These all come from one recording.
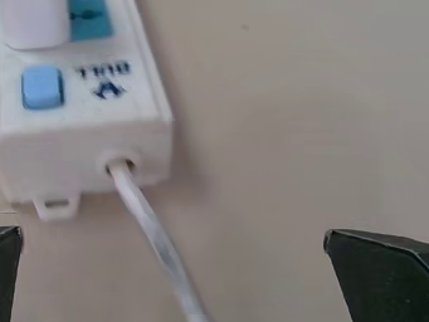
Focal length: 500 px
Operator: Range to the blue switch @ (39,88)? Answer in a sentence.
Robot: The blue switch @ (39,88) has a depth from the camera of 6.3 inches.
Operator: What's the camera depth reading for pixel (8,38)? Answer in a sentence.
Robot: The depth of pixel (8,38) is 6.8 inches.
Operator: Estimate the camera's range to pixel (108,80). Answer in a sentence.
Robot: The z-distance from the camera to pixel (108,80) is 6.8 inches.
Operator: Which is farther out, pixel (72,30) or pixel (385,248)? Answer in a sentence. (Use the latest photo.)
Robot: Of the pair pixel (72,30) and pixel (385,248), the one farther out is pixel (72,30).
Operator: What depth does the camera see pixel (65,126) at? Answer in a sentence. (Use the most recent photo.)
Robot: In camera coordinates, pixel (65,126) has a depth of 6.1 inches.
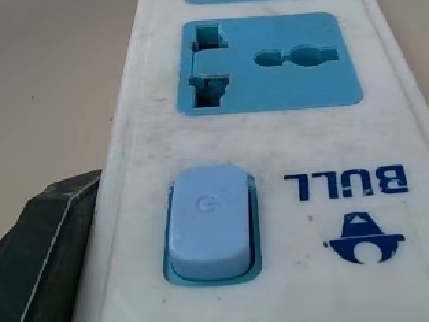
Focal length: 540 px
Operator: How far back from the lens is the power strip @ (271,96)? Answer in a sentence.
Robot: Looking through the camera, the power strip @ (271,96) is about 3.8 inches away.
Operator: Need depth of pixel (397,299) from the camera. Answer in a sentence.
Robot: In this image, the depth of pixel (397,299) is roughly 2.5 inches.
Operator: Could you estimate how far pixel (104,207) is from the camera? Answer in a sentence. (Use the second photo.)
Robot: Looking through the camera, pixel (104,207) is about 3.1 inches away.
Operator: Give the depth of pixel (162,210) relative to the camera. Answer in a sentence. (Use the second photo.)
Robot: Relative to the camera, pixel (162,210) sits at a depth of 3.0 inches.
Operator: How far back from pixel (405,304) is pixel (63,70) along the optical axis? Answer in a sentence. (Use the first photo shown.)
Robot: The range offset of pixel (63,70) beyond pixel (405,304) is 3.6 inches.
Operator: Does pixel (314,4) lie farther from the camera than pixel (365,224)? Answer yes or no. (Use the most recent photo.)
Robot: yes
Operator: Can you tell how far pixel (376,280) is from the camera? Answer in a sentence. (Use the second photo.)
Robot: Relative to the camera, pixel (376,280) sits at a depth of 2.6 inches.
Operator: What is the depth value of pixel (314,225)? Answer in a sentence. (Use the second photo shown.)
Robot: Looking through the camera, pixel (314,225) is about 2.9 inches away.
